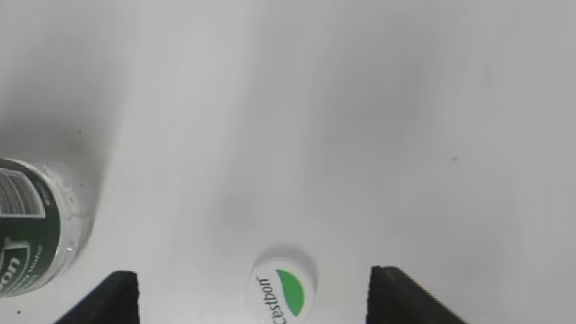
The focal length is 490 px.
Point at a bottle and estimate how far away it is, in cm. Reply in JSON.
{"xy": [15, 218], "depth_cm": 17.7}
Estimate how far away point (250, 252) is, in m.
0.22
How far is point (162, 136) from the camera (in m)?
0.22
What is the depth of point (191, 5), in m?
0.22
